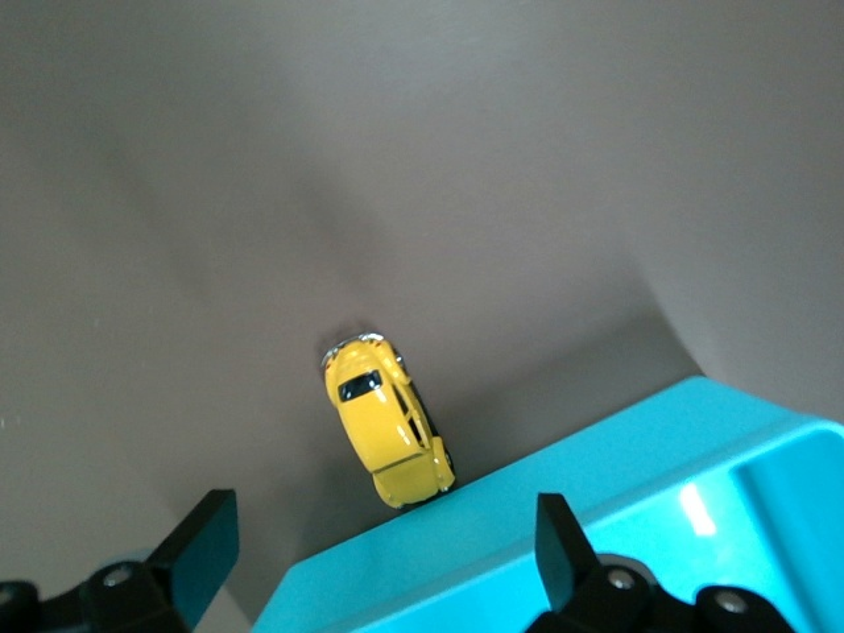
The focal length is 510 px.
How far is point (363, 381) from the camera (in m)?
0.28
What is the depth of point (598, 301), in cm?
30.1
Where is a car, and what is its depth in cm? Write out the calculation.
Position in the image: (384, 427)
Endpoints: (347, 341), (425, 500)
Size in pixels = √((425 − 347)² + (500 − 341)²) = 177 px
True size ≈ 10.6 cm
Depth = focal length × true size / size in pixels = 510 × 10.6 / 177 = 30.5 cm
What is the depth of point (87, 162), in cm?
29.4
